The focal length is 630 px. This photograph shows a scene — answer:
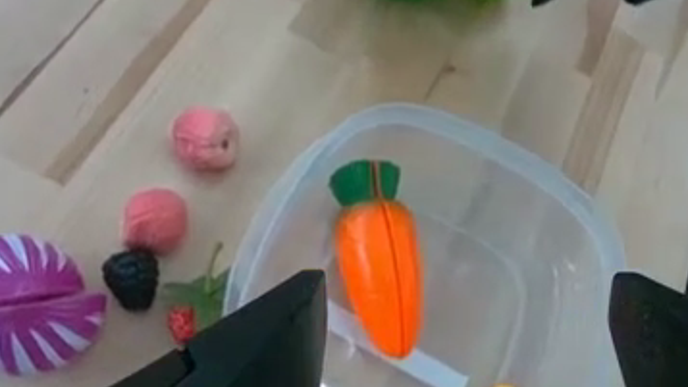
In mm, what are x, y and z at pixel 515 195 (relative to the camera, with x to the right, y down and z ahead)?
(98, 1, 346)

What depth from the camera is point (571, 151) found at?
364mm

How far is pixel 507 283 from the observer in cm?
32.7

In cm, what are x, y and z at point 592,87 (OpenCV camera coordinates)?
(15.9, -6.8, 38.3)

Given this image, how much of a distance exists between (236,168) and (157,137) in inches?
1.63

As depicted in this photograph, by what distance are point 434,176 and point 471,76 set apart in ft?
0.237

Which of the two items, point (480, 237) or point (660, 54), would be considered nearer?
point (480, 237)

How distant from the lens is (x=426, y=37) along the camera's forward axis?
0.373m

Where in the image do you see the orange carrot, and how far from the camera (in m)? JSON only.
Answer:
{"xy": [376, 264], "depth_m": 0.278}

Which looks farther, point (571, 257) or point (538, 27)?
point (538, 27)

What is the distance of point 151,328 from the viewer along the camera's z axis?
292 mm

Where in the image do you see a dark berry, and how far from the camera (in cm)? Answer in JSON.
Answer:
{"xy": [132, 280], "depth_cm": 28.0}

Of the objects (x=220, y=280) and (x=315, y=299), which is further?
(x=220, y=280)

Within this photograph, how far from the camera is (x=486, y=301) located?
322 millimetres

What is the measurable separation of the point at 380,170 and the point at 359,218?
0.027 metres

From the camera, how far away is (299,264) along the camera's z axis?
0.312 m

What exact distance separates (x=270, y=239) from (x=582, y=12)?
27.2cm

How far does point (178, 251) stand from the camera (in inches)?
12.02

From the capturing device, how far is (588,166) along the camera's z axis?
14.27 inches
